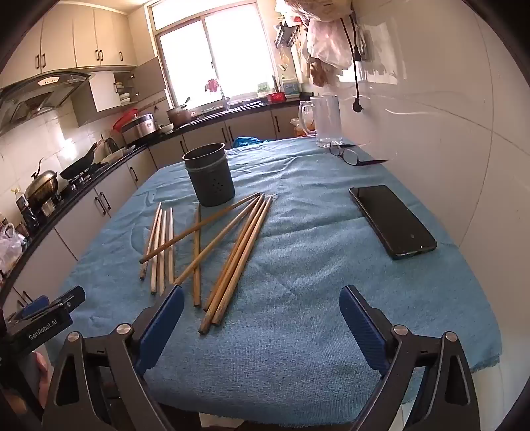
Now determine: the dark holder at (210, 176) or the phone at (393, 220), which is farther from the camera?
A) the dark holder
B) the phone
A
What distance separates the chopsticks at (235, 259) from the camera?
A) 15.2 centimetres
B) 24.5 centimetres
B
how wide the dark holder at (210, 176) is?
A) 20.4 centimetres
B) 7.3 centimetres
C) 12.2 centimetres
B
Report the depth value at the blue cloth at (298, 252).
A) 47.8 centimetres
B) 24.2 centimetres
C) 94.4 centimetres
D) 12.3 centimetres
B
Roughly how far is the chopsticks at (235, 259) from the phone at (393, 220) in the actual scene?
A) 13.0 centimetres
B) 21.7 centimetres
B
